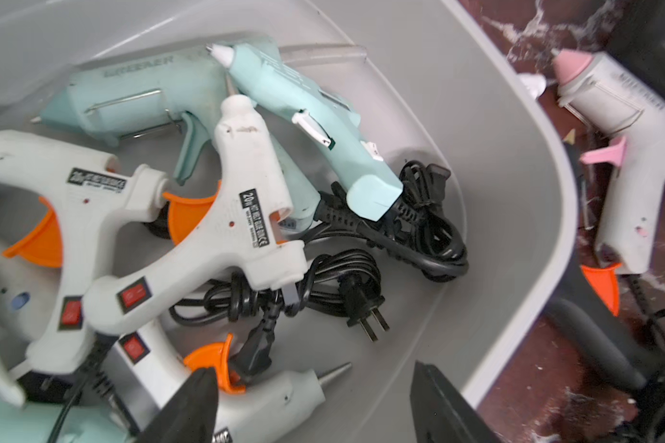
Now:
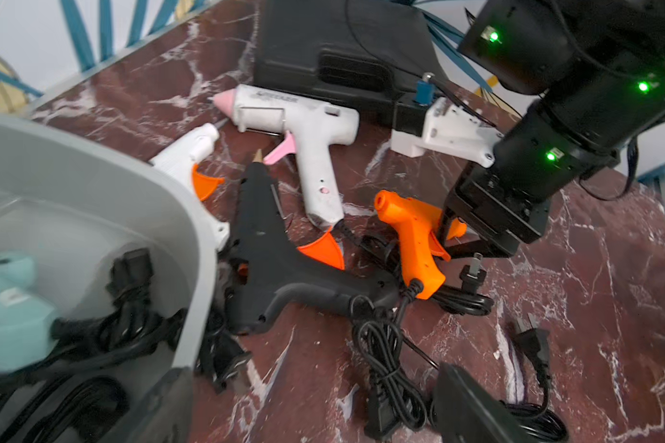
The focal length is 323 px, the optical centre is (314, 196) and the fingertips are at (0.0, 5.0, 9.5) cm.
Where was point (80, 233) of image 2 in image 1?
[387, 114]
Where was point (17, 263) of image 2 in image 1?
[352, 114]
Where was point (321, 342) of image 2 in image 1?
[544, 370]
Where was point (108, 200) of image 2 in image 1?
[447, 106]
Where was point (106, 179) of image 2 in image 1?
[476, 89]
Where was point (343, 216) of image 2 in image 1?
[643, 273]
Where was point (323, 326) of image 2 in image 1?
[553, 356]
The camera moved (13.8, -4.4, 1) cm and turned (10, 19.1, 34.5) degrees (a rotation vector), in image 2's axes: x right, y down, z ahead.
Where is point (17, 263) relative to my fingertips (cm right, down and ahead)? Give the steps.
Match in image 1: (352, 114)
Lens distortion: small
Corrected for the turn = (352, 114) rotated by (-10, -19.1, -34.5) degrees = (212, 192)
Parallax in x = 212 - 17 = 195 px
Pixels from centre = 212 - 314 = -102 px
Depth = (focal length · move right - pixels from centre · move ahead) / parallax = (323 · 13.8 - (-102) · 1) / 195 = (4457.4 - (-102)) / 195 = 4559.4 / 195 = 23.4 cm
Right of the camera ≈ -21.6 cm
Down from the camera ≈ 4.6 cm
From the fingertips = (right, down, depth) - fingertips = (-21.6, 4.6, 23.4) - (0.0, 5.0, 9.5) = (-21.6, -0.4, 13.9) cm
Is that point where the fingertips would close? no
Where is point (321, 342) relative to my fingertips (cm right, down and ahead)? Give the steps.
Match in image 1: (544, 370)
Lens distortion: small
Corrected for the turn = (544, 370) rotated by (-10, -19.1, -34.5) degrees = (484, 286)
Parallax in x = 484 - 321 = 163 px
Pixels from centre = 484 - 314 = 170 px
Depth = (focal length · move right - pixels from centre · move ahead) / parallax = (323 · 13.8 - 170 · 1) / 163 = (4457.4 - 170) / 163 = 4287.4 / 163 = 26.3 cm
Right of the camera ≈ 0.6 cm
Down from the camera ≈ 11.2 cm
From the fingertips = (right, down, depth) - fingertips = (0.6, 11.2, 26.3) - (0.0, 5.0, 9.5) = (0.6, 6.2, 16.8) cm
Is that point where the fingertips would close? no
